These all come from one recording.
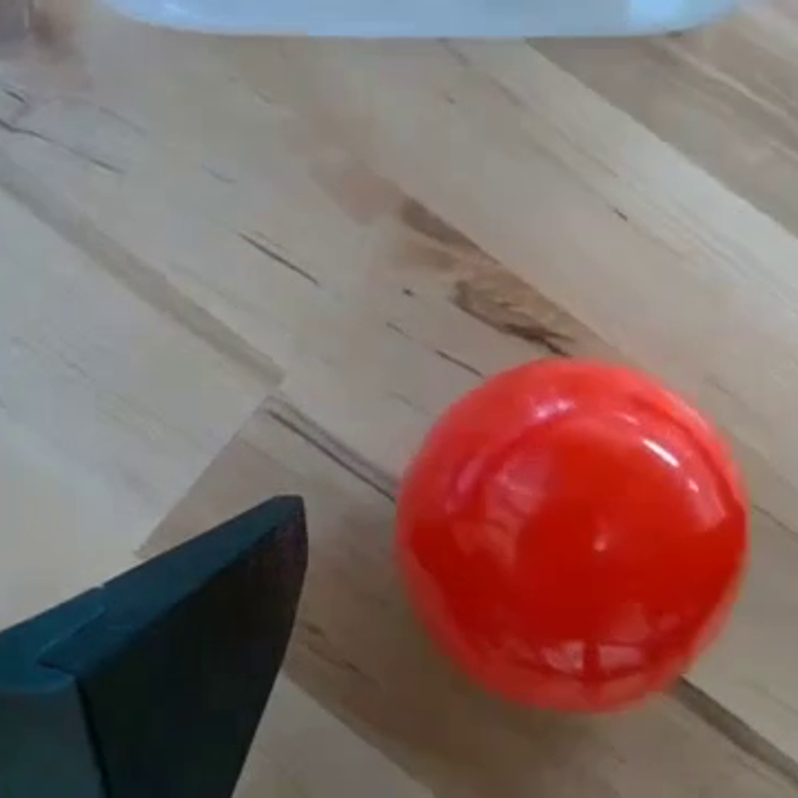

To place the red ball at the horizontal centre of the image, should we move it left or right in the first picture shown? Left
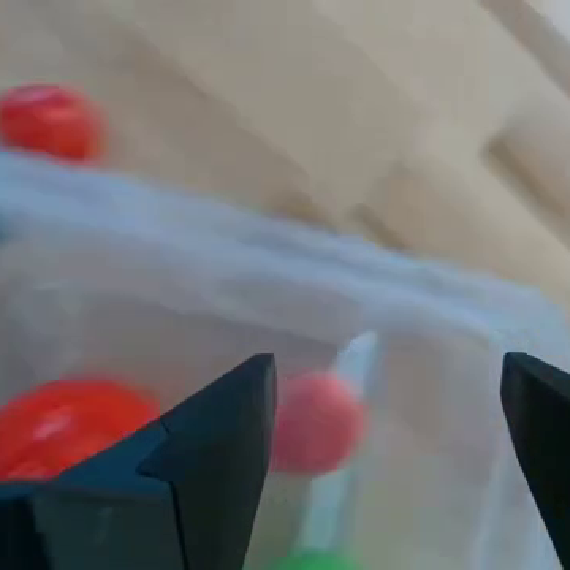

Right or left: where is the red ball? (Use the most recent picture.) Left
